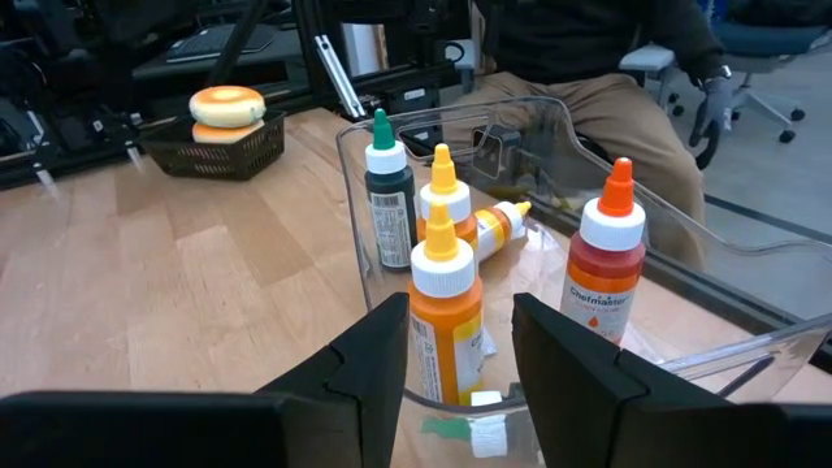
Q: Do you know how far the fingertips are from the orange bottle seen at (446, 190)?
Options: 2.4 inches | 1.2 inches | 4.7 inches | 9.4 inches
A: 4.7 inches
